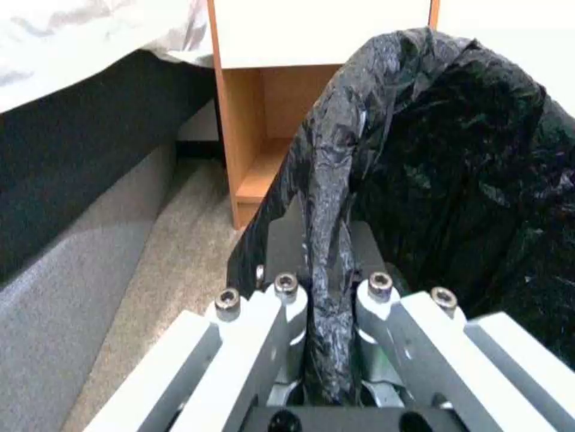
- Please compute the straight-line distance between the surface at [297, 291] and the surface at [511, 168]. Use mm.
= 179
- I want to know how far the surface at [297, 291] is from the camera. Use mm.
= 92
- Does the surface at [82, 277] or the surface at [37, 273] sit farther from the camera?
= surface at [82, 277]
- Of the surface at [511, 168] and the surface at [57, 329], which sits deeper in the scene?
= surface at [57, 329]
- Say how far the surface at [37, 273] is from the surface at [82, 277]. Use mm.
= 89
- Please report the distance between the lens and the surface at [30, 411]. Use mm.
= 323
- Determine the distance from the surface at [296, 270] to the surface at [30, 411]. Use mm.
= 397
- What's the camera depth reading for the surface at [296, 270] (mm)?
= 97
